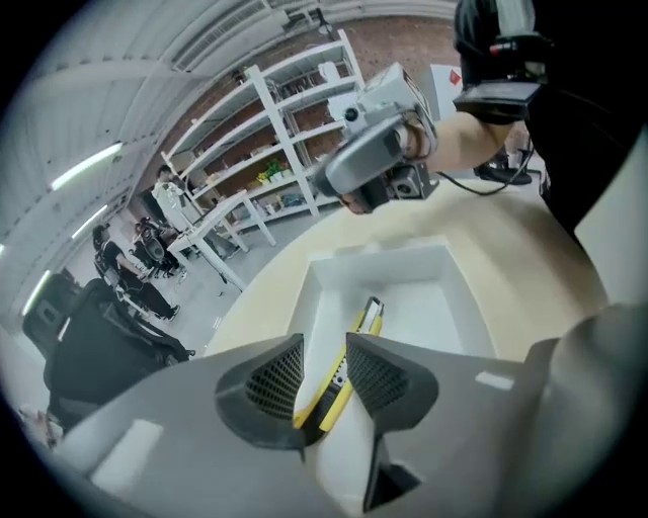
What is the true 3D distance from point (242, 263) to point (233, 149) in m? -> 1.98 m
Range to point (326, 212) in m? -> 2.15 m
Does point (233, 149) or point (297, 327) sit farther from the camera? -> point (233, 149)
between point (258, 188) and point (347, 321) which is further from camera -> point (258, 188)
please estimate depth for point (230, 328)
(Unit: m) -> 0.23 m
In this photo, does point (242, 263) lie less than 1 m from the point the shot was taken from? -> no
How much distance lies between point (326, 212) and point (230, 328), point to point in m? -> 2.09 m
